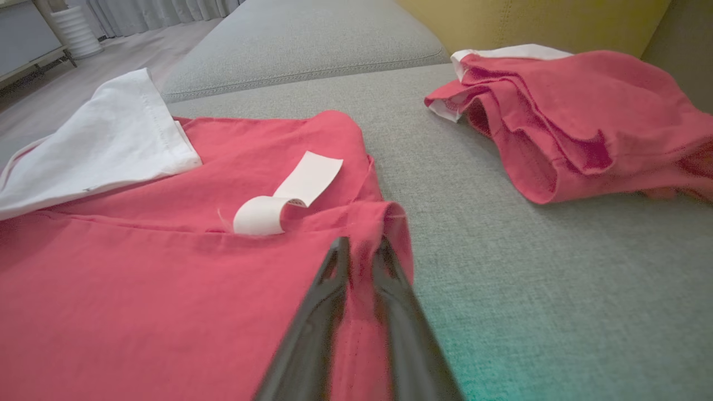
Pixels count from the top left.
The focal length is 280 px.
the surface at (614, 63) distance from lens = 7 inches.
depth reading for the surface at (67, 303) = 5 inches.
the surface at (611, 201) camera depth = 6 inches.
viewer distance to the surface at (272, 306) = 4 inches.
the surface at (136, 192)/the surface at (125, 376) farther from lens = The surface at (136, 192).
